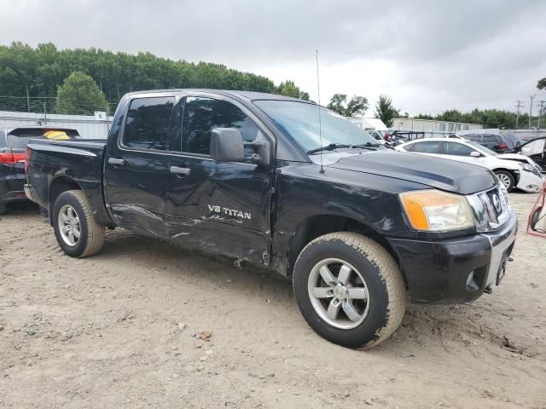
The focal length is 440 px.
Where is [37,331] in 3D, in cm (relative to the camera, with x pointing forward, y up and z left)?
(333, -95, 178)

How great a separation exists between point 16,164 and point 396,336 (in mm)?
6594

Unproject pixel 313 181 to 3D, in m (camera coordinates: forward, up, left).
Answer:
(3.12, 0.17, -0.29)

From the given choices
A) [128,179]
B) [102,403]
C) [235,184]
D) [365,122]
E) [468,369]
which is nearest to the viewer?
[102,403]

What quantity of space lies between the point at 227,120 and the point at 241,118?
16cm

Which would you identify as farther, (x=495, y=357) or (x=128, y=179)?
(x=128, y=179)

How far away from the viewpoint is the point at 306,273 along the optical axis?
10.4ft

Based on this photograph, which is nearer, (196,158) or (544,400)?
(544,400)

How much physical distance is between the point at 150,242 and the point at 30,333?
2553 millimetres

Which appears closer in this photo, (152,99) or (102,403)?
(102,403)

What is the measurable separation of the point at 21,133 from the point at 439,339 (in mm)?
7519

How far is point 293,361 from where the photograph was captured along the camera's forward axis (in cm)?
295

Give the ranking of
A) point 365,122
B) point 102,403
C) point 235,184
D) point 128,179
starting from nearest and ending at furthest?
point 102,403, point 235,184, point 128,179, point 365,122

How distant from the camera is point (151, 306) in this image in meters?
3.81

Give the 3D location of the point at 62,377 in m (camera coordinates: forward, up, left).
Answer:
(2.73, -1.07, 1.30)

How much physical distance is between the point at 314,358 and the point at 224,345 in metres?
0.65

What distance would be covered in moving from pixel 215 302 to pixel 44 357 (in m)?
1.41

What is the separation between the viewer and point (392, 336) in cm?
334

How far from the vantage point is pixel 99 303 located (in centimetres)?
385

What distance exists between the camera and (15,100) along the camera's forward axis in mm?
27500

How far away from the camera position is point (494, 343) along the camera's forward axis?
3.29 m

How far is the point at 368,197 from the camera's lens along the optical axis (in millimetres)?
2867

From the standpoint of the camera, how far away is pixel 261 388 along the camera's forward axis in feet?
8.66
